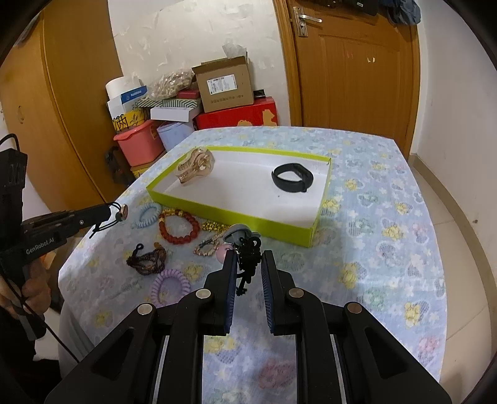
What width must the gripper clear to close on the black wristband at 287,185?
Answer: 0.061 m.
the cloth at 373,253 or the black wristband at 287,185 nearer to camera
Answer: The cloth.
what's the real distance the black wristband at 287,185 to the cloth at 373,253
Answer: 0.149 m.
